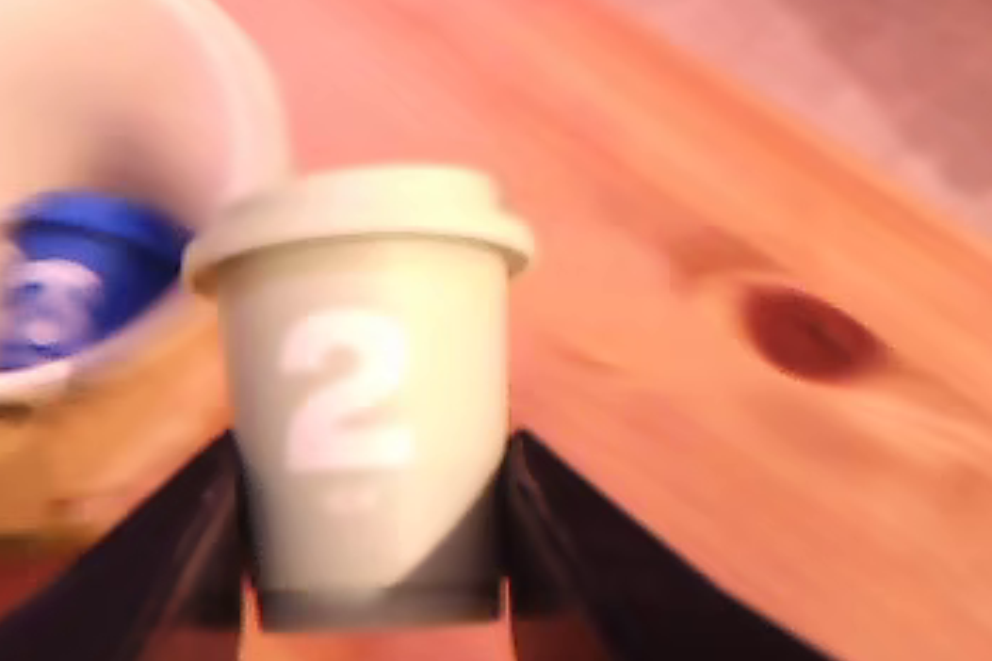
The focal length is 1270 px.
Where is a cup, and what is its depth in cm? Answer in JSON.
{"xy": [360, 281], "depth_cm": 11.6}
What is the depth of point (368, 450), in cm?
11.4
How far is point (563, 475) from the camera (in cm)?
11.5
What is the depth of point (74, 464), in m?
0.183
